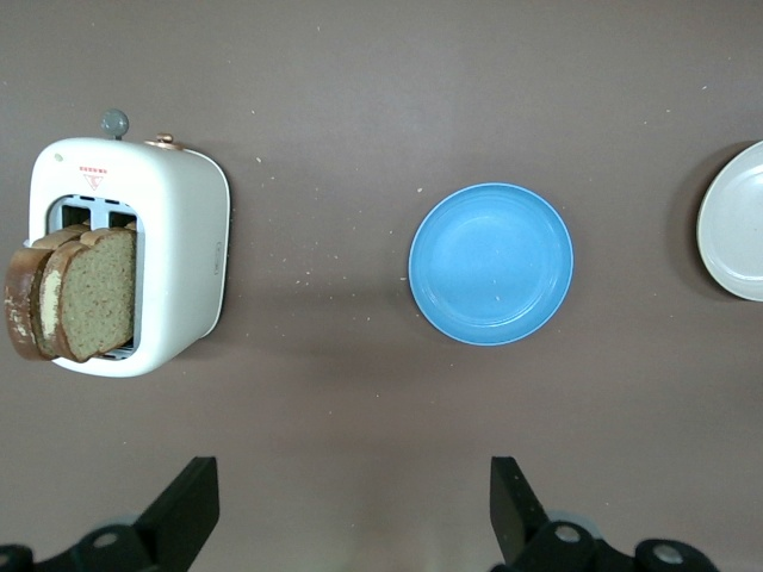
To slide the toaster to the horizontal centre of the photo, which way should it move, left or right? right
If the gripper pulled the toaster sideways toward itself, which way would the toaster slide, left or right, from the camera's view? right
